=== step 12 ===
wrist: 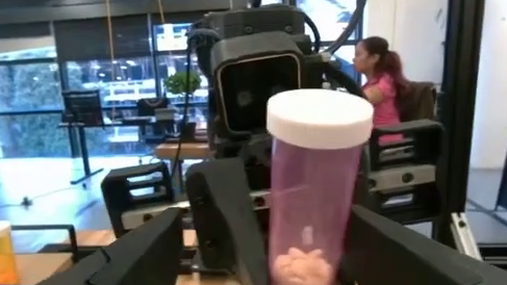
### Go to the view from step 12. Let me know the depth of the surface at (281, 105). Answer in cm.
~9.0 cm

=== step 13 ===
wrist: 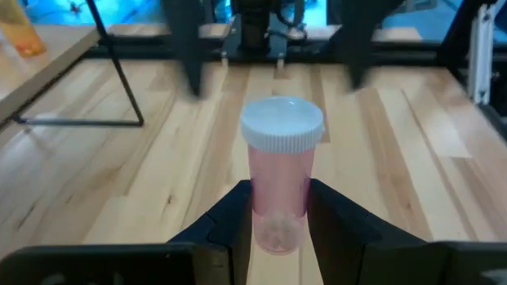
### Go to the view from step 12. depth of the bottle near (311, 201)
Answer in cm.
~9.0 cm

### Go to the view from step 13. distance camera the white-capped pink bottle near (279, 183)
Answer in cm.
~9.2 cm

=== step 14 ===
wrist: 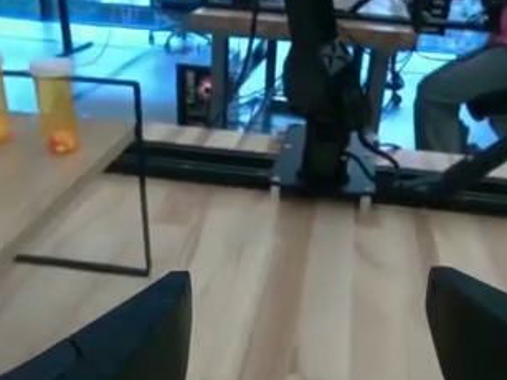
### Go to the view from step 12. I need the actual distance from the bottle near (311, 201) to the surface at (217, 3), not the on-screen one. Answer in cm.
~465.2 cm

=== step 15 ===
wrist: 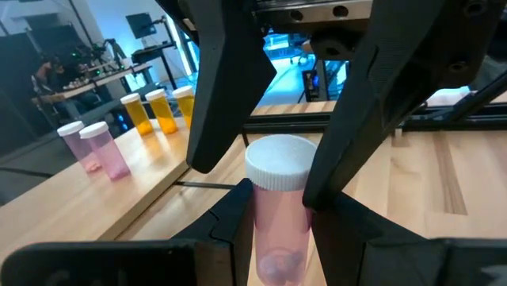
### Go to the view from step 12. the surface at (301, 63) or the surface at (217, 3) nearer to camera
The surface at (301, 63)

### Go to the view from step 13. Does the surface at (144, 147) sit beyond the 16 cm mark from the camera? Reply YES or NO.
YES

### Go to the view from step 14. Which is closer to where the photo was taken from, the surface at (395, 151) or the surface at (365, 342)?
The surface at (365, 342)

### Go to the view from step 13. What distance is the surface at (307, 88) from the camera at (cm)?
~46.0 cm

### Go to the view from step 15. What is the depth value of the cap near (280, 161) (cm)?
~8.1 cm

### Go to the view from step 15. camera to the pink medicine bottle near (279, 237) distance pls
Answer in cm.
~8.6 cm

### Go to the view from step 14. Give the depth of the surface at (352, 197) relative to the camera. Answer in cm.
~63.7 cm

